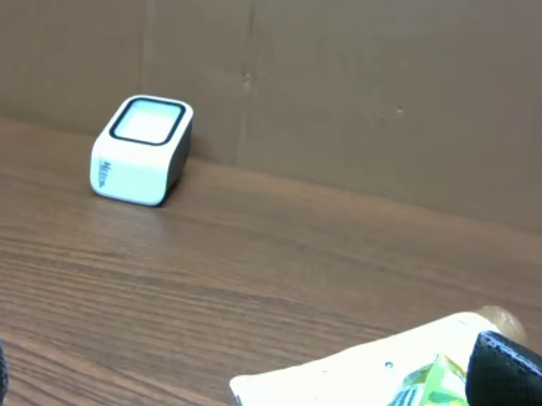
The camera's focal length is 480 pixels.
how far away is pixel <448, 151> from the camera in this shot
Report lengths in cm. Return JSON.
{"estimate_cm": 58.7}
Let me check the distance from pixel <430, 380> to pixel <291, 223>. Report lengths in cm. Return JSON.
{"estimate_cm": 28.6}
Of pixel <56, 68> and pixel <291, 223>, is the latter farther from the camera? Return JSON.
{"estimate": false}
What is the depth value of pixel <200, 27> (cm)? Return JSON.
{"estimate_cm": 59.3}
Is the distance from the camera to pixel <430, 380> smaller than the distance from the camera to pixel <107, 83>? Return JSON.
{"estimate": true}
